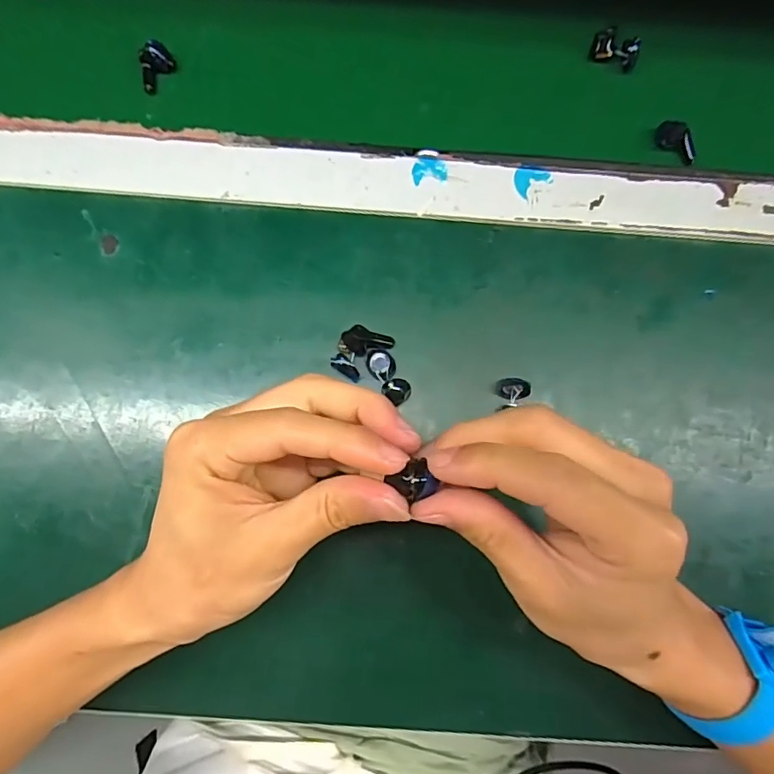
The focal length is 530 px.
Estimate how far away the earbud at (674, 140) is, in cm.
33.7
